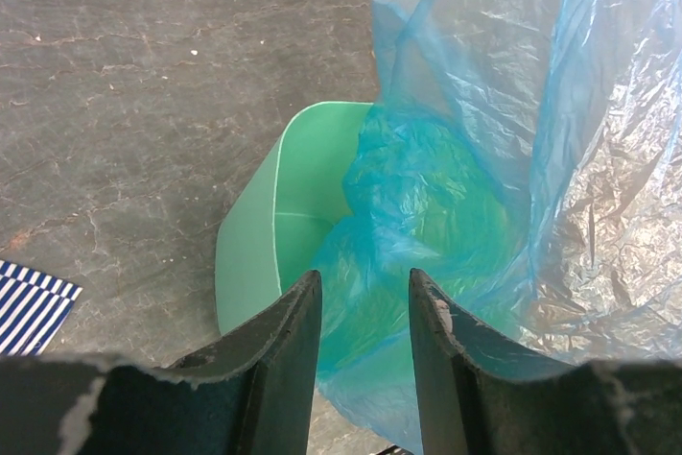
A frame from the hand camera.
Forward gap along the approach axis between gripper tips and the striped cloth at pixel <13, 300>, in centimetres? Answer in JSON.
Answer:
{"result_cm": 11}
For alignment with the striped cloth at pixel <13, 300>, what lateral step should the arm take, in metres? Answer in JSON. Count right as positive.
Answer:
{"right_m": -0.32}
